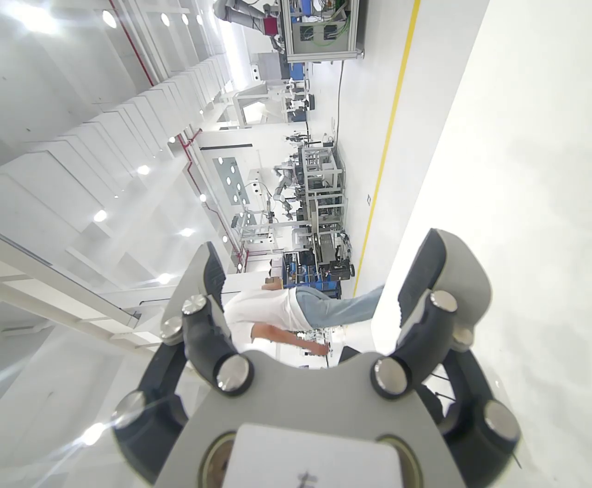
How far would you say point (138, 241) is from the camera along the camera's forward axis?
8.826 metres

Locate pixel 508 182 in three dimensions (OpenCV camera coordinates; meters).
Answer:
(0.216, -0.051, 0.228)

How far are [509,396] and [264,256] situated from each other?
9.381 meters

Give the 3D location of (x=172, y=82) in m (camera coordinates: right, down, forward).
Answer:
(-6.646, -6.882, 9.710)

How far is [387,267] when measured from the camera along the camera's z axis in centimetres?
243.3

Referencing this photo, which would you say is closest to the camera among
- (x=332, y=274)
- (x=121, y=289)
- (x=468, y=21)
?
(x=468, y=21)

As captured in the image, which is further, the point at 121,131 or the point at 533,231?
the point at 121,131

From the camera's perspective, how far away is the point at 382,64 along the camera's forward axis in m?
2.028

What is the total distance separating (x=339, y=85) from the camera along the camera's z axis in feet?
12.812

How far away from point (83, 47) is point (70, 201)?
596.3 cm

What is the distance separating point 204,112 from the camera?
41.242 feet

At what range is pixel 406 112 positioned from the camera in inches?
66.78

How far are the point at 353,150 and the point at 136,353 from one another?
10101 mm

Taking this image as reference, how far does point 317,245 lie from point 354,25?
3817 mm

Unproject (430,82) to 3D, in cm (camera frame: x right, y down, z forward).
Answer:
(77.5, -97.0, 137.2)

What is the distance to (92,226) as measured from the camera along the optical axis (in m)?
7.267

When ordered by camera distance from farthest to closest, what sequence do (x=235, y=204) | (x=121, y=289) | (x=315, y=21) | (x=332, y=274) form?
(x=235, y=204) → (x=121, y=289) → (x=332, y=274) → (x=315, y=21)

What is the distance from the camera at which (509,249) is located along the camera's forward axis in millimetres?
233

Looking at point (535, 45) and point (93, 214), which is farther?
point (93, 214)

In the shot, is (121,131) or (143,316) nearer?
(143,316)

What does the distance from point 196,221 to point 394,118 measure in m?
13.180

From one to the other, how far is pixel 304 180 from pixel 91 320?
7.084 meters

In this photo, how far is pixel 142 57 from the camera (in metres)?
9.081
